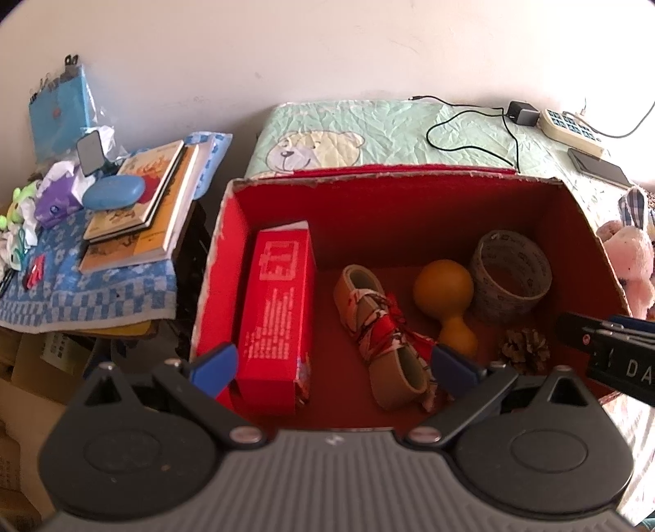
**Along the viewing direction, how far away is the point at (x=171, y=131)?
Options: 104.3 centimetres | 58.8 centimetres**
58.8 centimetres

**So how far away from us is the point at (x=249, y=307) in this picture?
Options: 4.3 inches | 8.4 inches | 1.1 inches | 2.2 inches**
8.4 inches

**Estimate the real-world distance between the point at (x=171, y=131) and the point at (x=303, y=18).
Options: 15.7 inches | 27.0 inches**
15.7 inches

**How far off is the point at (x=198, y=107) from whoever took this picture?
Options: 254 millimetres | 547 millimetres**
547 millimetres

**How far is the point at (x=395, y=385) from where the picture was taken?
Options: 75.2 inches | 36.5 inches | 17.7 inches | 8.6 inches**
8.6 inches

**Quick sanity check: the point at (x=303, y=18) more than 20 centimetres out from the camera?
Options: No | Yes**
Yes

